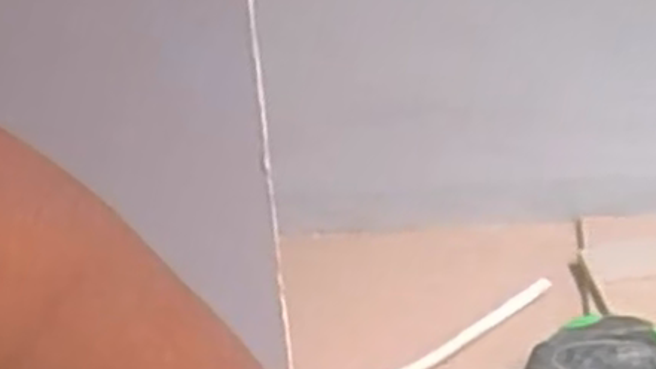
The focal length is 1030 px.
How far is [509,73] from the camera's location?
24.52 inches

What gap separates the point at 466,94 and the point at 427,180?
0.240ft

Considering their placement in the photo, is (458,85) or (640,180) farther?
(640,180)

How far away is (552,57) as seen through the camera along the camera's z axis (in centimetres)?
60.8

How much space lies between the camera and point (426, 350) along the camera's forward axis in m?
0.623

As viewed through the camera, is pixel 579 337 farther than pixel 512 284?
No

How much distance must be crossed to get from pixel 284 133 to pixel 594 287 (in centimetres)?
21.5

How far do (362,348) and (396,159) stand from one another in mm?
125

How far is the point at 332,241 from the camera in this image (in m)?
0.697

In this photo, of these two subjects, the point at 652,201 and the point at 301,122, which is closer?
the point at 301,122

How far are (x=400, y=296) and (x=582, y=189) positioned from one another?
152 mm

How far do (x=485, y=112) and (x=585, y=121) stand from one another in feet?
0.211

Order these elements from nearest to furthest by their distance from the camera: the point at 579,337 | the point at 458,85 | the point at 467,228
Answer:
the point at 579,337, the point at 458,85, the point at 467,228

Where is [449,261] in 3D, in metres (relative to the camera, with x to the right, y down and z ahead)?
(0.079, 0.050, 0.671)

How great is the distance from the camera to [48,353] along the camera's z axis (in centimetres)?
18.3

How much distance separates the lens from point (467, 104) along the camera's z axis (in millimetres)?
644

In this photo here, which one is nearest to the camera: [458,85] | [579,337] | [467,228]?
[579,337]

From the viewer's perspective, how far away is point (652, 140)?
67.1 centimetres

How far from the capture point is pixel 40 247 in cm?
18.5

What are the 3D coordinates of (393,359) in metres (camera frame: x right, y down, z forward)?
(0.039, 0.105, 0.621)

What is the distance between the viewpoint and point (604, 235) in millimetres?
676

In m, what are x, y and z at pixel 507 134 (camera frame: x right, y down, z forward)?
(0.115, -0.032, 0.664)

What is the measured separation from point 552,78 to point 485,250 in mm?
123
